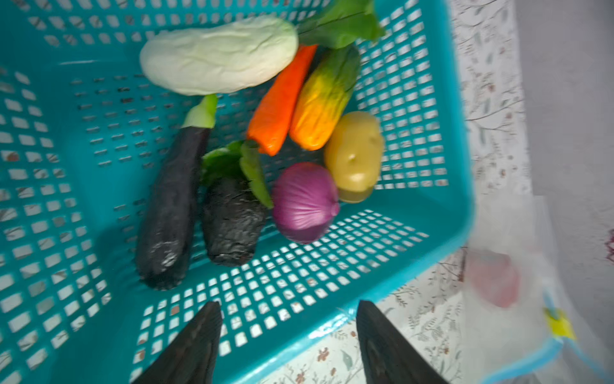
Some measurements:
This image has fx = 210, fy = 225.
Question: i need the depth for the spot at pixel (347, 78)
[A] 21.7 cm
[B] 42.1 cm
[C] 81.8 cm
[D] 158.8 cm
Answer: [A] 21.7 cm

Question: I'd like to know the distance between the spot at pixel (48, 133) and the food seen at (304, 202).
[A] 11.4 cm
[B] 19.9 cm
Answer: [B] 19.9 cm

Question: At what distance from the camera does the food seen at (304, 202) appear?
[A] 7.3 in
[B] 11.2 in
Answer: [A] 7.3 in

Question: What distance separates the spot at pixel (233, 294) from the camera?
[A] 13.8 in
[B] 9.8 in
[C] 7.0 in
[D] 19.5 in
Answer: [C] 7.0 in

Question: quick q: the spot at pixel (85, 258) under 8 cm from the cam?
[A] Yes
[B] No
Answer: [B] No

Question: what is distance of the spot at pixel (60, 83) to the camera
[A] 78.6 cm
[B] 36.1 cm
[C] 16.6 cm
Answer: [C] 16.6 cm

